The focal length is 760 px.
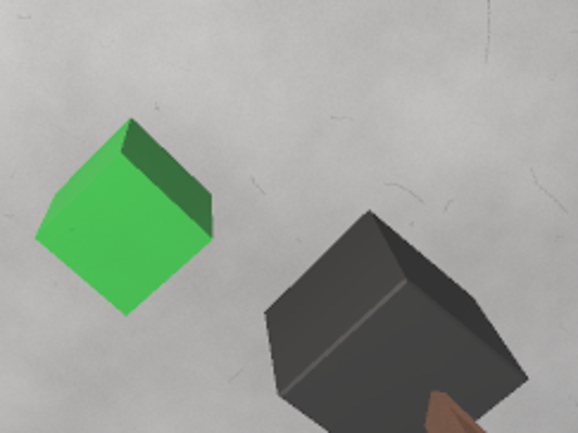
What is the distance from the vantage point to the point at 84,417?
0.889 feet

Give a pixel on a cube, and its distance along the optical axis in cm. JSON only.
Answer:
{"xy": [129, 220], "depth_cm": 20.5}

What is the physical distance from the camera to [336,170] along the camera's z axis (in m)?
0.245

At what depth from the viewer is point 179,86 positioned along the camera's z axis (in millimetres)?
228

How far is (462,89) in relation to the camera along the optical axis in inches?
9.42
